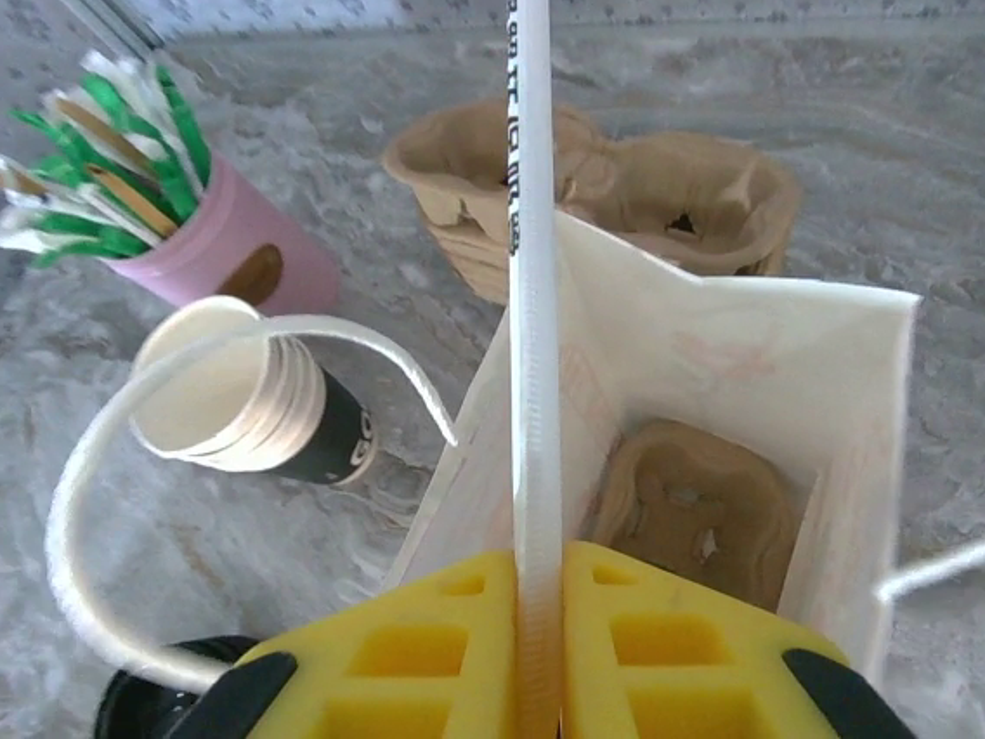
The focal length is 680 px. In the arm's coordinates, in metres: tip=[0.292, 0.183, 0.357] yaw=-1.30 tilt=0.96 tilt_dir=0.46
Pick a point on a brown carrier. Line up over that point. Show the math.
Brown carrier: at (696, 514)
Where the gripper would land: (540, 579)
Gap right in the image ≈ 0.007 m
Gap up in the image ≈ 0.074 m
Image right, in the arm's axes = (cos(yaw), sin(yaw)) = (cos(-1.30), sin(-1.30)) = (0.267, -0.964)
Image up, in the arm's axes = (-sin(yaw), cos(yaw)) = (0.964, 0.267)
Move = gap right × image right + gap up × image up = 0.007 × (0.267, -0.964) + 0.074 × (0.964, 0.267) = (0.073, 0.013) m
Goal = tip + move = (0.292, 0.183) + (0.073, 0.013) = (0.365, 0.196) m
Distance to move = √(0.073² + 0.013²) = 0.074 m
Already lined up (within 0.02 m)? 0.074 ≥ 0.02, so no
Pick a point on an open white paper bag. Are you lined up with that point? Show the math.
Open white paper bag: at (739, 339)
Where the gripper would land: (540, 579)
Gap right in the image ≈ 0.037 m
Gap up in the image ≈ 0.083 m
Image right, in the arm's axes = (cos(yaw), sin(yaw)) = (cos(-1.30), sin(-1.30)) = (0.267, -0.964)
Image up, in the arm's axes = (-sin(yaw), cos(yaw)) = (0.964, 0.267)
Move = gap right × image right + gap up × image up = 0.037 × (0.267, -0.964) + 0.083 × (0.964, 0.267) = (0.090, -0.014) m
Goal = tip + move = (0.292, 0.183) + (0.090, -0.014) = (0.382, 0.169) m
Distance to move = √(0.090² + (-0.014)²) = 0.091 m
Lined up (within 0.02 m)? 0.091 ≥ 0.02, so no
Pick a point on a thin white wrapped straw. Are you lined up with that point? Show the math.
Thin white wrapped straw: at (533, 219)
Where the gripper would land: (540, 579)
Gap right in the image ≈ 0.007 m
Gap up in the image ≈ 0.040 m
Image right, in the arm's axes = (cos(yaw), sin(yaw)) = (cos(-1.30), sin(-1.30)) = (0.267, -0.964)
Image up, in the arm's axes = (-sin(yaw), cos(yaw)) = (0.964, 0.267)
Move = gap right × image right + gap up × image up = 0.007 × (0.267, -0.964) + 0.040 × (0.964, 0.267) = (0.040, 0.004) m
Goal = tip + move = (0.292, 0.183) + (0.040, 0.004) = (0.332, 0.187) m
Distance to move = √(0.040² + 0.004²) = 0.040 m
Lined up (within 0.02 m)? 0.040 ≥ 0.02, so no
